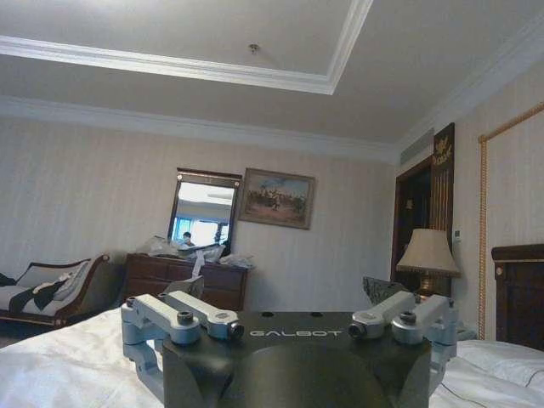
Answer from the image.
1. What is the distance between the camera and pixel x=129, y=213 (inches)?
That's 148.6 inches.
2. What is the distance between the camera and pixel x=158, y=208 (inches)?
That's 149.2 inches.
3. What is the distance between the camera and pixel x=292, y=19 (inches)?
That's 91.3 inches.
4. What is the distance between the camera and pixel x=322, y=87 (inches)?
That's 117.7 inches.
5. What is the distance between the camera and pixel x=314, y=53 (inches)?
That's 105.2 inches.
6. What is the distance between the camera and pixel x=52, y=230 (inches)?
That's 146.5 inches.
